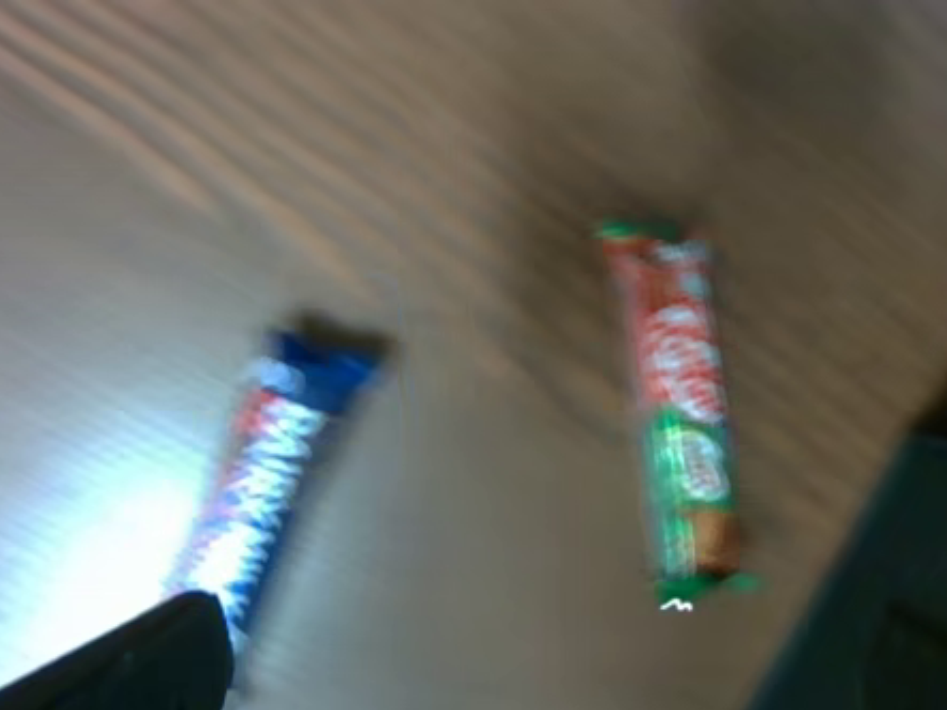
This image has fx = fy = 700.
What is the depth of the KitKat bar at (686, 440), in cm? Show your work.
Physical span ~ 13.5 cm
Edge pixels: (651, 224), (710, 587)
Span in pixels = sqrt((710 - 651)**2 + (587 - 224)**2) = 368 px
Distance from the camera = focal length * physical span / span in pixels = 700 * 13.5 / 368 = 25.7 cm
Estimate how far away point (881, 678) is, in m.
0.090
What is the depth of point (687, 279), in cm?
24.7
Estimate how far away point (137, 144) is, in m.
0.226
